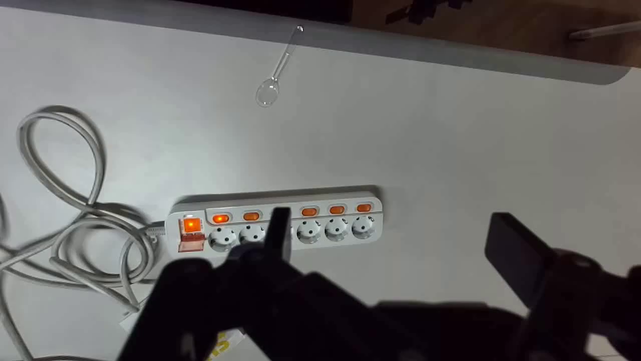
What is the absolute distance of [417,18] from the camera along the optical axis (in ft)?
4.251

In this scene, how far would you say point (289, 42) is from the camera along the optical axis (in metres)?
0.502

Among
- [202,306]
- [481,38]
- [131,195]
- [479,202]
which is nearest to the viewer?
[202,306]

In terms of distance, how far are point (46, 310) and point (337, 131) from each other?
1.649 feet

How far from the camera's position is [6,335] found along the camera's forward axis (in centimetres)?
53.7

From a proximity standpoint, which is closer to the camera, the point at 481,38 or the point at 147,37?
the point at 147,37

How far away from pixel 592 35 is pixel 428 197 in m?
1.321

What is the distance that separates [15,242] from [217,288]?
1.822 ft

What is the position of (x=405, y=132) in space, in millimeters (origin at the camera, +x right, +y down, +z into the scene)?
(130, -77, 575)

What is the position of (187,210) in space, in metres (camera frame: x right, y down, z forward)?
(-0.186, 0.039, 0.505)

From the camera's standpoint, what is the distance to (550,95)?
2.003 feet

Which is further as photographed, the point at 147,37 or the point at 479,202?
the point at 479,202

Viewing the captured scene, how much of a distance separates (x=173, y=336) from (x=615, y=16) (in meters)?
2.001

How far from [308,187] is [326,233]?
0.076 meters

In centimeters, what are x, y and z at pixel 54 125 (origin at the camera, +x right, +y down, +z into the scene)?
(-34.2, -7.3, 47.1)

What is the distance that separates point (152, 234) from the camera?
0.524 m

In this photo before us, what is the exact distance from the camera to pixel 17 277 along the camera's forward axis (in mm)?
509

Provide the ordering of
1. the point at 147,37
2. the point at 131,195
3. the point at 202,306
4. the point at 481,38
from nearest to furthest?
the point at 202,306, the point at 147,37, the point at 131,195, the point at 481,38

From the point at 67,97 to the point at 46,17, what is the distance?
93 millimetres

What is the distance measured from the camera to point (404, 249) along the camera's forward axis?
64.0cm

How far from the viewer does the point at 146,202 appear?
1.722 ft

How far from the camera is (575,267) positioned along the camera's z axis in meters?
0.113
